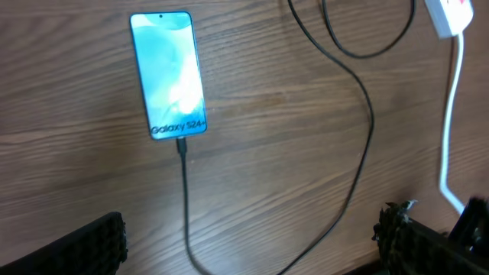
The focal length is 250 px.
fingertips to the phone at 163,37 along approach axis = 26.2 cm
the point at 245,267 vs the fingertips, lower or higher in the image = lower
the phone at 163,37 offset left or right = left by 10.2 cm
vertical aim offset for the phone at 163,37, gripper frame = up by 4.9 cm
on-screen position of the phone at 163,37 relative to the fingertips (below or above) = above
